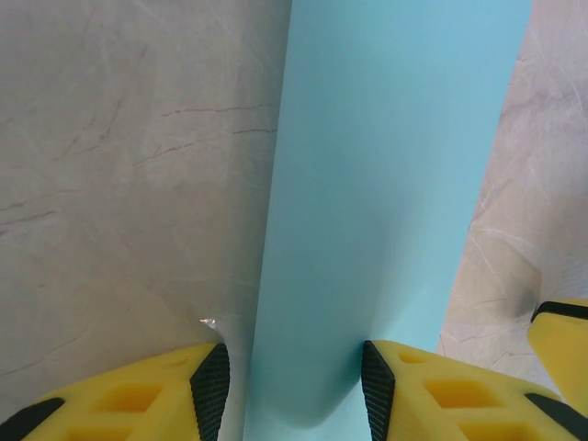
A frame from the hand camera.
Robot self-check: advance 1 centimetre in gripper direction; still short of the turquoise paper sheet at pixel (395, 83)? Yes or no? yes
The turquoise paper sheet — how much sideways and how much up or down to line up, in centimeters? 2.6 centimetres right and 6.4 centimetres up in the tool frame.
